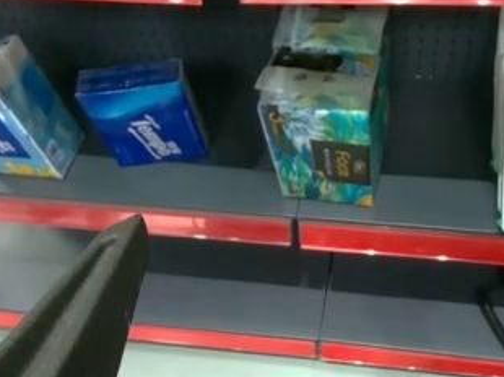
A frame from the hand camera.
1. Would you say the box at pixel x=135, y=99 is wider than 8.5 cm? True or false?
true
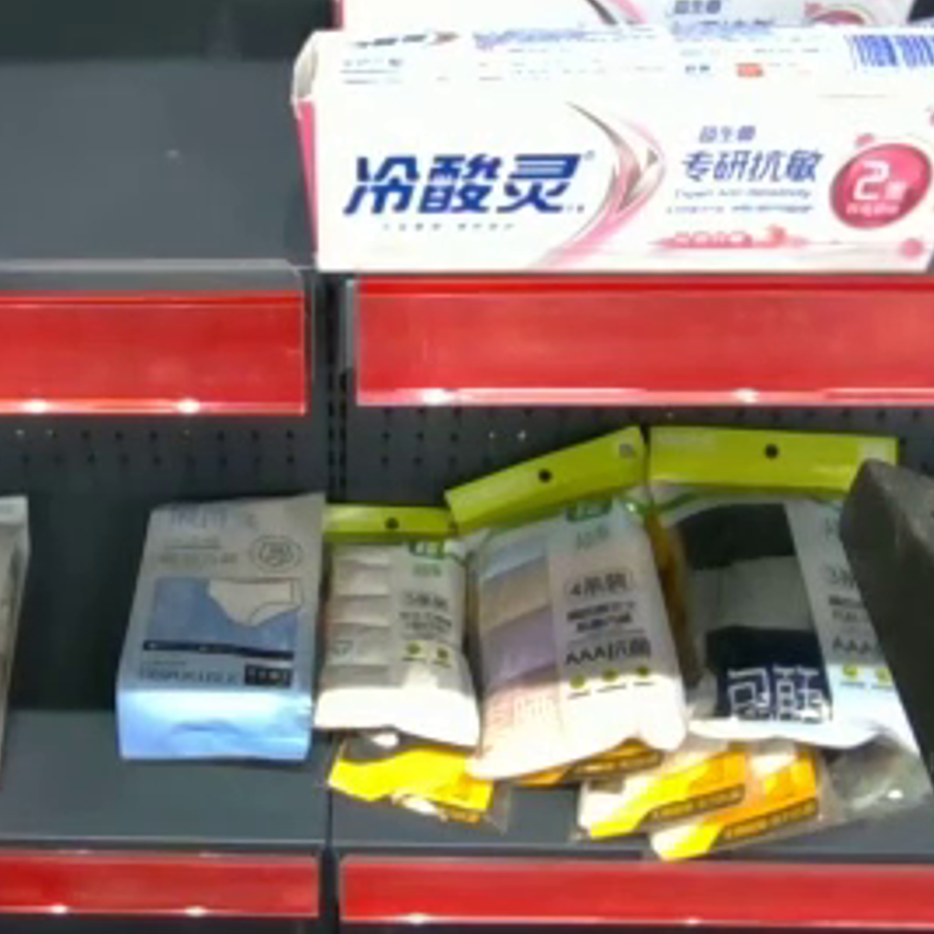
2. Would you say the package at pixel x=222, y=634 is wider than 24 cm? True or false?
false
